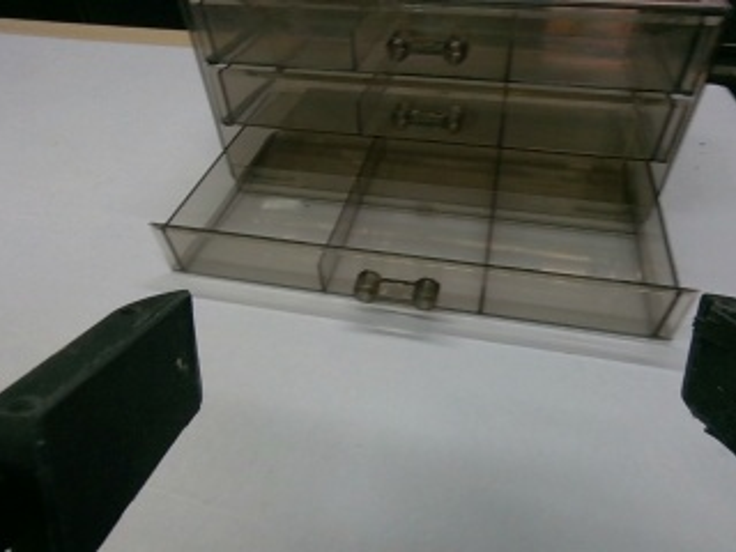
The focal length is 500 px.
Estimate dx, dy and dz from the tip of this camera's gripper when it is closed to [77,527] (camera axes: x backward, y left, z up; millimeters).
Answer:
(49, 50, -22)

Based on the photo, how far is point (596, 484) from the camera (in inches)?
6.41

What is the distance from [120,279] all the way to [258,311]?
0.245 ft

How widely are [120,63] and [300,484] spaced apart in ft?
1.403

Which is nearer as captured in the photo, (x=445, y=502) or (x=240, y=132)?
(x=445, y=502)

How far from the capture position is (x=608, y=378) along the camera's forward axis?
192 mm

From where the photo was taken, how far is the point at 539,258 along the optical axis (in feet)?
0.793

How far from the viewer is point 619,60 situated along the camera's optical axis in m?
0.208

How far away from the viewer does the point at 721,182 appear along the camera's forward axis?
285mm

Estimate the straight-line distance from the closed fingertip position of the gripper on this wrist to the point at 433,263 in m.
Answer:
0.092

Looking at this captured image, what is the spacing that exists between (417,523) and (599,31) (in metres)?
0.204

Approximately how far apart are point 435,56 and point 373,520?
190mm

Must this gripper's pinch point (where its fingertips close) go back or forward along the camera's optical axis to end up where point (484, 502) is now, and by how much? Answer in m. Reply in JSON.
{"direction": "forward", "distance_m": 0.050}

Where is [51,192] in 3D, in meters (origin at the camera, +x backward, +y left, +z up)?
(-0.306, 0.188, 0.050)

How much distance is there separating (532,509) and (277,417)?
0.095 m

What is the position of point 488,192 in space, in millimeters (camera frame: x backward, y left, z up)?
(-282, -69, 48)

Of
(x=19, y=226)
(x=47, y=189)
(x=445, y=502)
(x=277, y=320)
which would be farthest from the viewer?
(x=47, y=189)

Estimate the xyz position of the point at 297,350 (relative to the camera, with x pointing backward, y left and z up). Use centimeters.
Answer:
(-21.1, 2.9, -3.1)

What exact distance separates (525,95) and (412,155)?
0.096 meters

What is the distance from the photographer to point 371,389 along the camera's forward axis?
195 mm

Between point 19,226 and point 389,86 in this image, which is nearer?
point 389,86

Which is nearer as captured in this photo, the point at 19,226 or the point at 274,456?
the point at 274,456

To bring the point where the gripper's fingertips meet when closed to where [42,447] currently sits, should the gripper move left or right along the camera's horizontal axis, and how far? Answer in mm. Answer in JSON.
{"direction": "left", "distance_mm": 51}

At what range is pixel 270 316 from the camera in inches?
8.87

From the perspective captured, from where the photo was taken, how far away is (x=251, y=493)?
0.169 metres

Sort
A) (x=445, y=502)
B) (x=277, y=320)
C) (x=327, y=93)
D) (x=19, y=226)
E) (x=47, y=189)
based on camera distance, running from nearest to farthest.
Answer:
(x=445, y=502), (x=277, y=320), (x=327, y=93), (x=19, y=226), (x=47, y=189)

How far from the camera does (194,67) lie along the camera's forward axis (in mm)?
437
